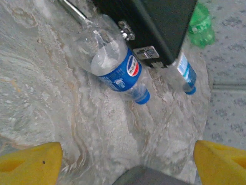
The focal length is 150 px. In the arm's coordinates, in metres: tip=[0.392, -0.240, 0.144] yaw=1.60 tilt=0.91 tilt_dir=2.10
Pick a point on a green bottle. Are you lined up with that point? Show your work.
Green bottle: at (200, 25)
Where the gripper would land if lowered straight down: (47, 118)
Offset right in the image ≈ 0.363 m
Offset up in the image ≈ 0.192 m
Image right, in the arm's axes = (cos(yaw), sin(yaw)) = (cos(1.60), sin(1.60)) = (-0.029, 1.000)
Image up, in the arm's axes = (-sin(yaw), cos(yaw)) = (-1.000, -0.029)
Move = offset right · image right + offset up · image up = 0.363 · (-0.029, 1.000) + 0.192 · (-1.000, -0.029) = (-0.203, 0.357) m
New position = tip + move = (0.392, -0.240) + (-0.203, 0.357) = (0.189, 0.117) m
Distance to move = √((-0.203)² + 0.357²) = 0.411 m
Lined up (within 0.02 m)? 0.411 ≥ 0.02, so no
